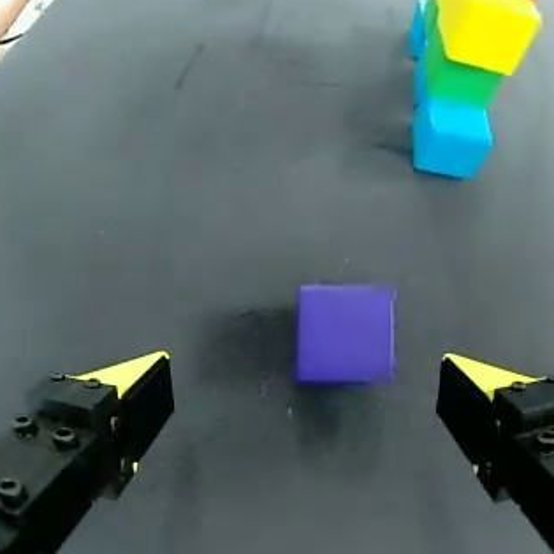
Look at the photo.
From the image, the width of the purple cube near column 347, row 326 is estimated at 3 cm.
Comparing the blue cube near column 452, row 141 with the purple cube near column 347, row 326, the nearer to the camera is the purple cube.
